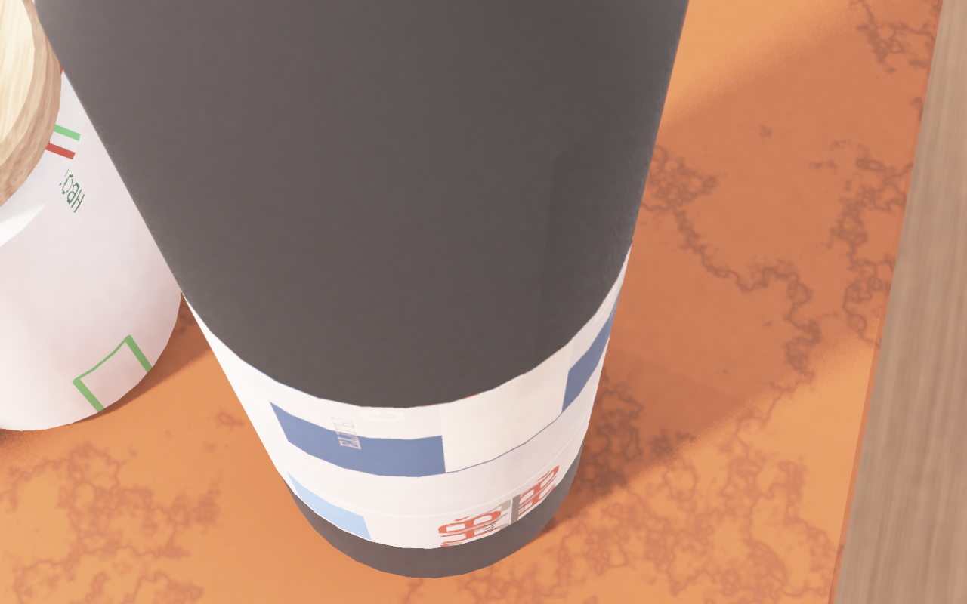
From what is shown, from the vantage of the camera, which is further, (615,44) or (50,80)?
(50,80)

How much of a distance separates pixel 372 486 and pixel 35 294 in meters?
0.095

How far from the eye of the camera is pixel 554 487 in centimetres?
34.8

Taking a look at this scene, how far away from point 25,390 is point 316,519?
3.29 inches

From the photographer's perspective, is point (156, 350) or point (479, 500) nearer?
point (479, 500)

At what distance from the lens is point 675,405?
39.8 cm

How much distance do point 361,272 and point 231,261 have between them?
20mm

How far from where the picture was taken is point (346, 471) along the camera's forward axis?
280 millimetres

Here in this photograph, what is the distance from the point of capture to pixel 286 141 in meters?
0.158

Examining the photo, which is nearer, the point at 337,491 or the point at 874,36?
the point at 337,491

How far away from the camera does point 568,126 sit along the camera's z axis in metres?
0.165

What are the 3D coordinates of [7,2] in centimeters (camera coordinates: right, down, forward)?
(-10.2, -6.4, 29.4)

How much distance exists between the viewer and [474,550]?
1.162ft

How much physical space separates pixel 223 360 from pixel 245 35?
0.118m

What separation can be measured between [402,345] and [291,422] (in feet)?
0.200

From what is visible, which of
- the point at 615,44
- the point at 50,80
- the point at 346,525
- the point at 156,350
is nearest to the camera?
the point at 615,44

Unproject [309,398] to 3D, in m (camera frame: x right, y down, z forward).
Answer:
(-0.030, 0.017, 0.238)

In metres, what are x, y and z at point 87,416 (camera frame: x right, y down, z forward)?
(-0.112, 0.032, 0.390)

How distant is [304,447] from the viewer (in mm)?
275

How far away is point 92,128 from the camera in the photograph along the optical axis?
12.34 inches

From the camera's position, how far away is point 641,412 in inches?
15.63

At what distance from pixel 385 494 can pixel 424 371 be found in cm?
8.0

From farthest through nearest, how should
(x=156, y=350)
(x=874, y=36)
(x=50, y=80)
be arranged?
(x=874, y=36) → (x=156, y=350) → (x=50, y=80)
